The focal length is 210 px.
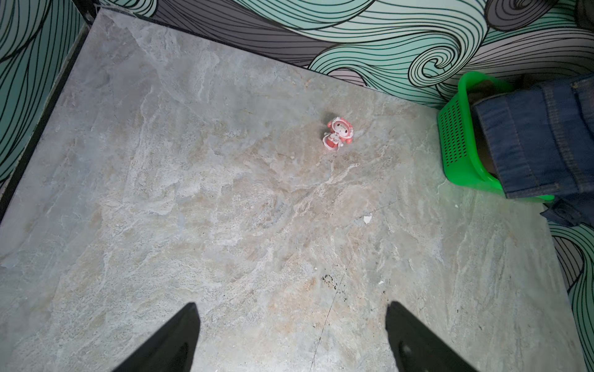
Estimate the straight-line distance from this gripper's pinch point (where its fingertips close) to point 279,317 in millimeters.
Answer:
276

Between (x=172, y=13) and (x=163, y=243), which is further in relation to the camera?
(x=172, y=13)

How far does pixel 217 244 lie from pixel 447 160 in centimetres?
53.7

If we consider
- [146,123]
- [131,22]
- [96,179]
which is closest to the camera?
[96,179]

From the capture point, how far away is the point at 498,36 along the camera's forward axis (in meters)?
0.41

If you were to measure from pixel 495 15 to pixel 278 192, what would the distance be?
0.50 m

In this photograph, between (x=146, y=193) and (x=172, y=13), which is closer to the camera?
(x=146, y=193)

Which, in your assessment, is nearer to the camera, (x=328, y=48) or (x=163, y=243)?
(x=163, y=243)

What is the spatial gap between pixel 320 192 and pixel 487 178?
0.33 metres

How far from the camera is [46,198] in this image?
11.58 inches

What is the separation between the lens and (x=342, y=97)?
48.6cm

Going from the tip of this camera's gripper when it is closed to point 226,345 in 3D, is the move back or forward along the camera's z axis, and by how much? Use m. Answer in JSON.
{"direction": "forward", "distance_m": 0.211}

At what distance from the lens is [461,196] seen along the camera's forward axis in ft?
1.65

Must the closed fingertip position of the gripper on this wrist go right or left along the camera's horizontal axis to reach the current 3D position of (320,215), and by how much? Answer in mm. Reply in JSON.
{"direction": "right", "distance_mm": 54}

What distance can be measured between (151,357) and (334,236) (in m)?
0.35

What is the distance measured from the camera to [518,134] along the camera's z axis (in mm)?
384

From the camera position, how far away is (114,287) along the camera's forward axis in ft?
0.95

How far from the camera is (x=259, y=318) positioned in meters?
0.33

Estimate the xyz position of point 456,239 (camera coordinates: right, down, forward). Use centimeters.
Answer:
(37.0, 10.1, 46.7)

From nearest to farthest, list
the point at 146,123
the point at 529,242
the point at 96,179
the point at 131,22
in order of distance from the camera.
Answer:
the point at 96,179
the point at 146,123
the point at 131,22
the point at 529,242

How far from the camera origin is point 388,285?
0.40 m

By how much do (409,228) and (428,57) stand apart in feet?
1.17

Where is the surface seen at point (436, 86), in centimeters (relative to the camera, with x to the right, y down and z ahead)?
(36.9, -24.9, 53.0)

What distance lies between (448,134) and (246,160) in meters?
0.48

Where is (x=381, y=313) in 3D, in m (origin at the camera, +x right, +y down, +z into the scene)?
(0.163, 0.207, 0.378)

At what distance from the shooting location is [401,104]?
531mm

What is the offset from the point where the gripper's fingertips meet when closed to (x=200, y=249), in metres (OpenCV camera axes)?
(-0.143, 0.034, 0.234)
